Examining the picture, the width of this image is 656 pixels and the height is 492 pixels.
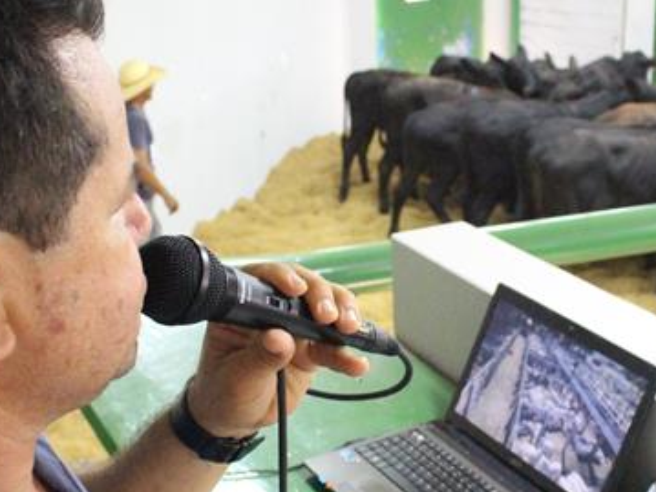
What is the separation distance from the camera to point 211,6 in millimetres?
5372

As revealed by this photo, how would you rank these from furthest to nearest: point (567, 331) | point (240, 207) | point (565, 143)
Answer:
point (240, 207) > point (565, 143) > point (567, 331)

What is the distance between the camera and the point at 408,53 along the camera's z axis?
740cm

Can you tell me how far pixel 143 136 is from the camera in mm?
4088

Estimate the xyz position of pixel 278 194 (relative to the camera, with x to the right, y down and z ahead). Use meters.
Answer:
(-0.26, -0.28, 6.07)

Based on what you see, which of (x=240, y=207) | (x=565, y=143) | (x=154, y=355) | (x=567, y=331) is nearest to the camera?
(x=567, y=331)

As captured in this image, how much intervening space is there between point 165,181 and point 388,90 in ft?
4.70

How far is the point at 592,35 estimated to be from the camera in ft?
25.4

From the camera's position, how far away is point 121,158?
2.37 ft

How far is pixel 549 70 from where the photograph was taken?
6.61m

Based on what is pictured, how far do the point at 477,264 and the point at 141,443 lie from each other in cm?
60

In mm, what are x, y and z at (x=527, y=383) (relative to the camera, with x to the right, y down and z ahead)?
(244, 168, 1328)

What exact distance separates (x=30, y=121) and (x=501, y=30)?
7346mm

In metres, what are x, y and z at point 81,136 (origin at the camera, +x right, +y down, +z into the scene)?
(-0.15, -0.06, 0.68)

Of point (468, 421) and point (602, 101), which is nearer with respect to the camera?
point (468, 421)

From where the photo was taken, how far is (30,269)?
0.68 m

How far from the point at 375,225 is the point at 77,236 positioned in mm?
5000

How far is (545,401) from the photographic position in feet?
4.25

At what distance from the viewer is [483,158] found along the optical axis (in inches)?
208

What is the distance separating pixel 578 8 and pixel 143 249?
23.7 ft

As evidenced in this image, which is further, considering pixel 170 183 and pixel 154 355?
pixel 170 183

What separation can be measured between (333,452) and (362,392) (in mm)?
187

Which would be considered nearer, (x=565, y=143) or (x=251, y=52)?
(x=565, y=143)
